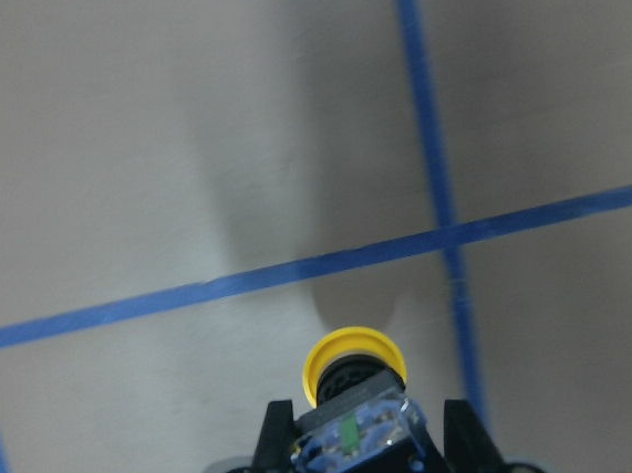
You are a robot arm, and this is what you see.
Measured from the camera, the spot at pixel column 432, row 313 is 26 centimetres away.
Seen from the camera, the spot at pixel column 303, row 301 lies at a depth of 26 centimetres.
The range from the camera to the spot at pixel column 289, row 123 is 25 centimetres.
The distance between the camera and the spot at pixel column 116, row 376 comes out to 26 centimetres.
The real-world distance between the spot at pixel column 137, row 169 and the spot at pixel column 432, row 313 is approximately 16 centimetres.
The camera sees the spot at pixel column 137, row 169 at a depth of 25 centimetres.
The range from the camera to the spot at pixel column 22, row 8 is 24 centimetres.
